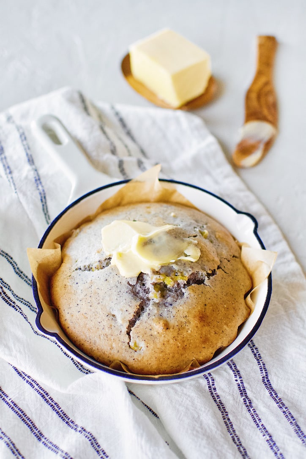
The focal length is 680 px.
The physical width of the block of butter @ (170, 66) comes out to 7.3cm.
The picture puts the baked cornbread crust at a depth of 52.9cm.
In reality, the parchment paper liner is 21.1cm wide.
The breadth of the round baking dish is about 20.3cm.
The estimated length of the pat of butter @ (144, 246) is 7.7cm.
